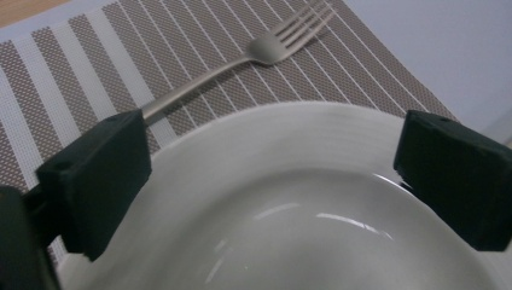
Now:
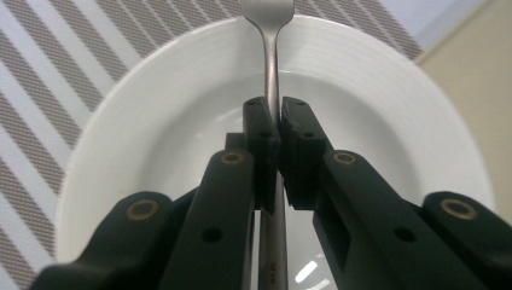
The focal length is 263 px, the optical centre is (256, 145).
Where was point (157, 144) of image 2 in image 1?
[178, 241]
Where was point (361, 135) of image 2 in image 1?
[428, 254]
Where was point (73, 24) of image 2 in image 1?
[109, 86]
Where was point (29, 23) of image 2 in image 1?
[66, 81]
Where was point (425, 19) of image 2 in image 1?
[487, 120]
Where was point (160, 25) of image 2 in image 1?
[199, 97]
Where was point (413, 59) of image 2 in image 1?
hidden
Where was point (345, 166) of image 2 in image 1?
on the gripper
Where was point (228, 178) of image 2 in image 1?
on the gripper
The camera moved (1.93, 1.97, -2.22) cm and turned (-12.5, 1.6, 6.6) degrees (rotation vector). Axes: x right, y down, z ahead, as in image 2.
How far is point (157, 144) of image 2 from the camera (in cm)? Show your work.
Same point in image 1: (178, 241)
Lens distortion: small
Corrected for the turn = (178, 241) rotated by (12.5, -1.6, -6.6) degrees = (182, 189)
Shift in y = 189 - 144 = 45 px
Pixels from centre = 189 - 145 = 44 px
Depth = (focal length * move down - pixels from centre * move ahead) / shift = (263 * 1.97 - 44 * (-2.22)) / 45 = (518.11 - (-97.68)) / 45 = 615.79 / 45 = 13.7 cm
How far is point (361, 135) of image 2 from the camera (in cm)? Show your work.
Same point in image 1: (428, 254)
Lens distortion: small
Corrected for the turn = (428, 254) rotated by (12.5, -1.6, -6.6) degrees = (416, 172)
Shift in x = 416 - 361 = 55 px
Pixels from centre = 416 - 256 = 160 px
Depth = (focal length * move right - pixels from centre * move ahead) / shift = (263 * 1.93 - 160 * (-2.22)) / 55 = (507.59 - (-355.2)) / 55 = 862.79 / 55 = 15.7 cm
